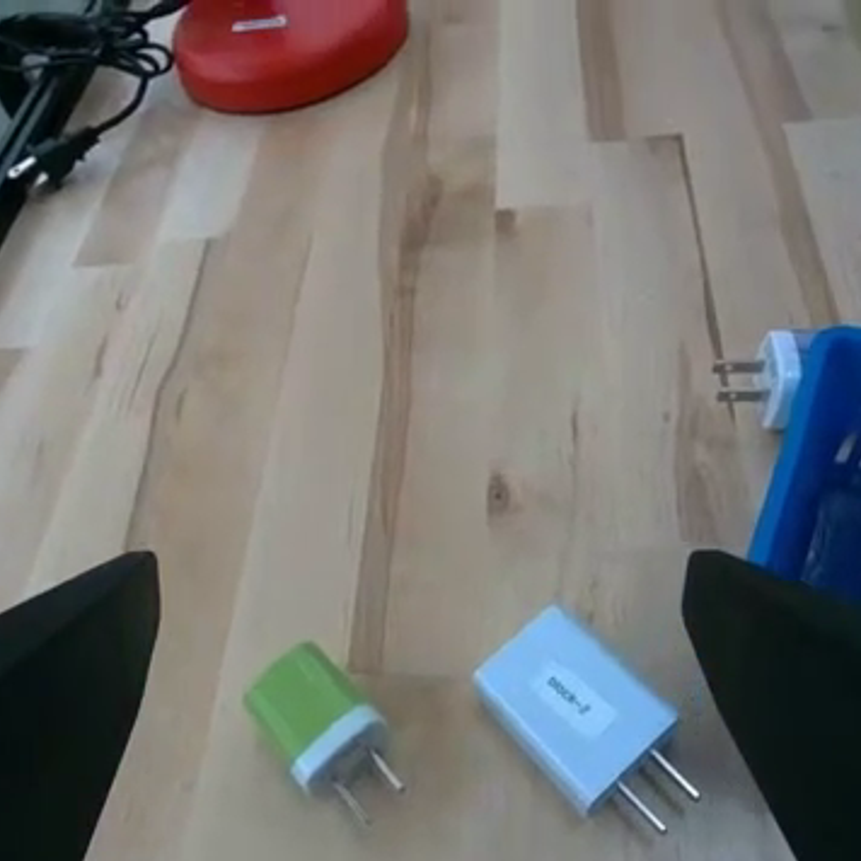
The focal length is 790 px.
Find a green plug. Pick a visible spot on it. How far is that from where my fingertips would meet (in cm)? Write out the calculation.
Where the fingertips would meet: pixel (428, 579), depth ≈ 11.0 cm
Green plug: pixel (318, 721), depth ≈ 22.4 cm
Forward = object depth - fingertip depth = 22.4 - 11.0 = 11.4 cm
Right of the fingertips ≈ -2.1 cm
Down from the fingertips ≈ 6.1 cm
Straight-line distance = sqrt(forward^2 + right^2 + down^2) = sqrt(11.4^2 + (-2.1)^2 + 6.1^2) = 13.1 cm
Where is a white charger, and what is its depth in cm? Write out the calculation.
Location: (581, 714)
Opposite edges: (545, 772), (645, 684)
Apparent span = sqrt((645 - 545)^2 + (772 - 684)^2) = 133 px
Actual span ≈ 3.7 cm
Distance from the camera = focal length * actual span / apparent span = 790 * 3.7 / 133 = 22.0 cm
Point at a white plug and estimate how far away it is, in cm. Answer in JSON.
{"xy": [775, 371], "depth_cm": 25.9}
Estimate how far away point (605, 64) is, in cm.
41.5
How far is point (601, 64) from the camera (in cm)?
41.6
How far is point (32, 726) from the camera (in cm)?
7.3
